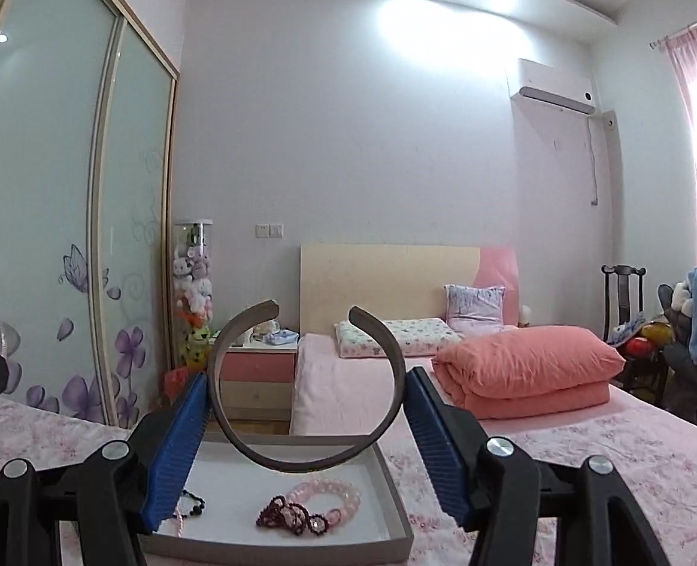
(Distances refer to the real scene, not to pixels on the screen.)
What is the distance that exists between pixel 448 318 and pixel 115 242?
76.18 inches

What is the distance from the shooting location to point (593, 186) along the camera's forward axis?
8.288 ft

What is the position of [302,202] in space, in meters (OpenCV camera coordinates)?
(-0.285, -0.513, 2.294)

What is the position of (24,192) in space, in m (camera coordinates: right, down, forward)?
(-1.087, -0.312, 0.863)

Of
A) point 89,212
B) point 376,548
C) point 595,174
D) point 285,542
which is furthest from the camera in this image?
point 595,174

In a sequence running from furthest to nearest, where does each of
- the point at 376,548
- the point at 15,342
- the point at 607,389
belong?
the point at 607,389
the point at 15,342
the point at 376,548

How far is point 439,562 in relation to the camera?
259mm

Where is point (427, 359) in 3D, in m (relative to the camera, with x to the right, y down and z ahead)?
(0.408, 0.387, 1.845)

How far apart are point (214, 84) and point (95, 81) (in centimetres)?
109.1

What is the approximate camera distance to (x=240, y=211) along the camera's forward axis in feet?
7.401

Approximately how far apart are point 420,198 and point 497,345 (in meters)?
1.326

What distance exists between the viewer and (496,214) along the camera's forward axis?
243.9 centimetres

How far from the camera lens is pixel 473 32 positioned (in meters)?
2.321

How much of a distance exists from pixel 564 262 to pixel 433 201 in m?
1.202

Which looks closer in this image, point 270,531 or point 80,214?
point 270,531

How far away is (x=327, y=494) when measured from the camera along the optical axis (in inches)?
14.62

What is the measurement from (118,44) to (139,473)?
1985 millimetres

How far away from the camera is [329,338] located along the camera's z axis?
219.2 centimetres

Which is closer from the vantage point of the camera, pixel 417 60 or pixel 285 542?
pixel 285 542

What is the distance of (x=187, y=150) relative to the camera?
2.184 meters

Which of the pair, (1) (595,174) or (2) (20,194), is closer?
(2) (20,194)

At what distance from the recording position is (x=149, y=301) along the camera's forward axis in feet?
6.436

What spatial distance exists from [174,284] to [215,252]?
35.3 centimetres
